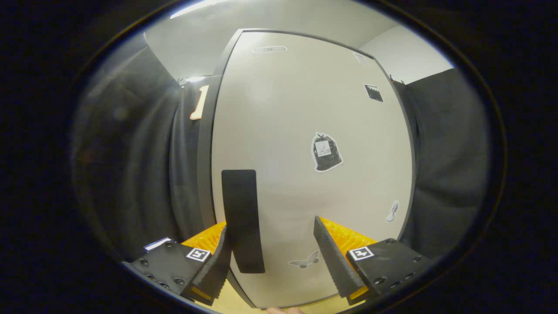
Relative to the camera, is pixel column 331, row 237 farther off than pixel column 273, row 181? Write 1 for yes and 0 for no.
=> 0
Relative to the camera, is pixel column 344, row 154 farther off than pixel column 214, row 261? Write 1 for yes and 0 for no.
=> 1
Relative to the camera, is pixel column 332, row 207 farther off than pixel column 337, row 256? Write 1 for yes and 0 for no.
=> 1
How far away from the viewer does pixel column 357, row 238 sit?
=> 9.2cm
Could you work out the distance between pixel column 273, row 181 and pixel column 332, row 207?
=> 8.7cm
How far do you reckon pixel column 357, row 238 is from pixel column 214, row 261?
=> 11.0cm
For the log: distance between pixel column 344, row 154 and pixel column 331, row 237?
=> 12.5cm
